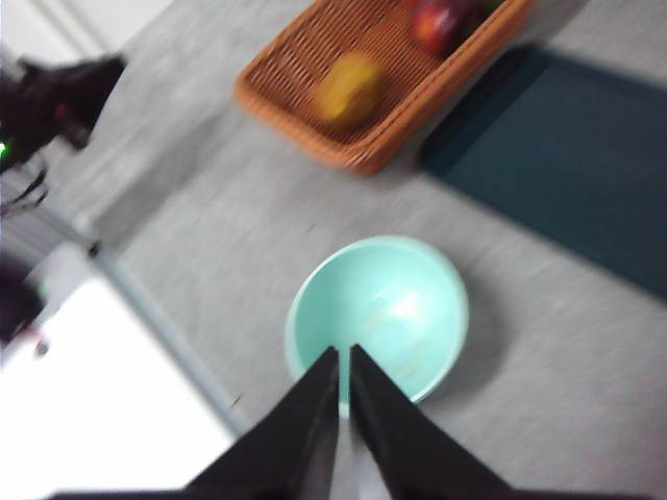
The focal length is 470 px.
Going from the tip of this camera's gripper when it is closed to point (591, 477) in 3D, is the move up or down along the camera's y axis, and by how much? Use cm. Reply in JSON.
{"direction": "down", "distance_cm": 10.6}

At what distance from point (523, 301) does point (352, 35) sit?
1.127 feet

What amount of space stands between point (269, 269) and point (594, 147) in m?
0.289

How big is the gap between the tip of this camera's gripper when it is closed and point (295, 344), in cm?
21.6

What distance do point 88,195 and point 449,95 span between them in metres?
0.425

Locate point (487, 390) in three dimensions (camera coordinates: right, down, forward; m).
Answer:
(0.098, 0.096, 0.319)

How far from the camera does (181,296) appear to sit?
17.35 inches

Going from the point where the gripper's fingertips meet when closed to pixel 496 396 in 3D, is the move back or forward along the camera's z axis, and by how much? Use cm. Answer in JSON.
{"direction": "forward", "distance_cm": 19.2}

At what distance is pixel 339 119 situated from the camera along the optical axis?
0.436 metres

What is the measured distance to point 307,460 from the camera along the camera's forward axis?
2.97 inches

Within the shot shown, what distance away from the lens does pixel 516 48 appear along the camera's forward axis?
0.448 m

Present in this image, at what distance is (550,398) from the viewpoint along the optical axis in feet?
1.001

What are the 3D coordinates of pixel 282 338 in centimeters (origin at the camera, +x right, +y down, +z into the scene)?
(-4.9, 7.4, 38.7)

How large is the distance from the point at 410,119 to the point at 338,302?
167 millimetres

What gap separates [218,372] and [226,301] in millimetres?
64

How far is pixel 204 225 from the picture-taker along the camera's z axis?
0.475 m

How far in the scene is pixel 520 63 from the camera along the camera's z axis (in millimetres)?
440

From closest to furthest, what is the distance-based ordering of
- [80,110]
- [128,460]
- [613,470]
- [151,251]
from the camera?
[613,470] → [128,460] → [80,110] → [151,251]

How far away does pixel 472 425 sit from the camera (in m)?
0.312

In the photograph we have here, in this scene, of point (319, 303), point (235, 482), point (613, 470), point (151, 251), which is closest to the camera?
point (235, 482)

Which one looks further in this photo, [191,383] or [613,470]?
[191,383]

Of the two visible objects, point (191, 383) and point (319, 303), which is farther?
point (191, 383)

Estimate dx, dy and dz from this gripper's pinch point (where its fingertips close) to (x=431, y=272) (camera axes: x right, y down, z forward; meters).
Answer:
(0.065, -0.012, 0.222)

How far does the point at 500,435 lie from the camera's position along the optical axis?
30.4cm

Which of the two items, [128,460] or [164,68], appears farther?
[164,68]

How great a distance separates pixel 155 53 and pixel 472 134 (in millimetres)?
483

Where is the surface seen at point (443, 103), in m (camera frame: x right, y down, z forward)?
(0.096, -0.138, 0.447)
